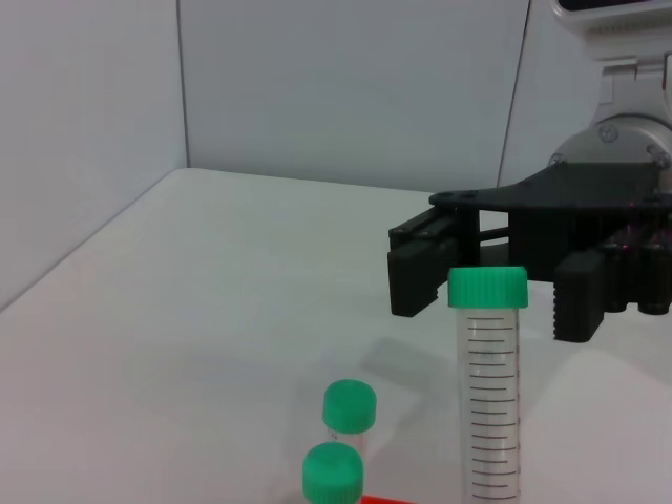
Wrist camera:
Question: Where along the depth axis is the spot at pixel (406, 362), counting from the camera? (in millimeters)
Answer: about 470 mm

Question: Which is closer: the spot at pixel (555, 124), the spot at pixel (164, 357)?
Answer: the spot at pixel (164, 357)

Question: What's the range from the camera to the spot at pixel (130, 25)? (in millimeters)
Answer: about 625 mm

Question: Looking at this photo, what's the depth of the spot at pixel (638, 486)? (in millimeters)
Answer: about 377 mm

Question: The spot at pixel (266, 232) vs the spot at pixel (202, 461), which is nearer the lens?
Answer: the spot at pixel (202, 461)

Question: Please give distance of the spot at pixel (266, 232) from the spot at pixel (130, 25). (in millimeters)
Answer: about 238 mm

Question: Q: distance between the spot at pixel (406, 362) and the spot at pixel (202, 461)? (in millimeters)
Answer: about 167 mm

